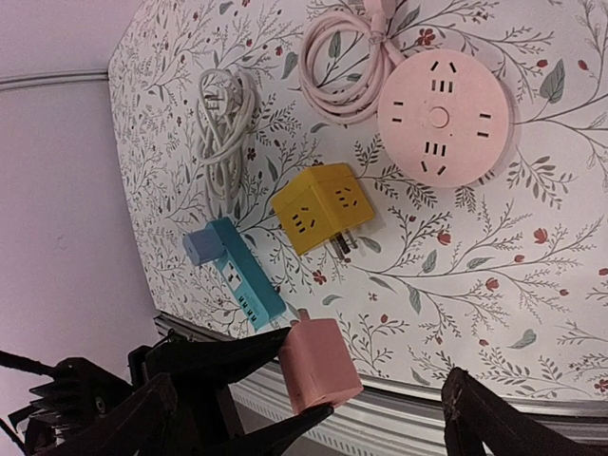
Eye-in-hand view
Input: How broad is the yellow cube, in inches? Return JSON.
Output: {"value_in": 3}
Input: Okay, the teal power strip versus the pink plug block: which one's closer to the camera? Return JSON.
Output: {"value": "pink plug block"}
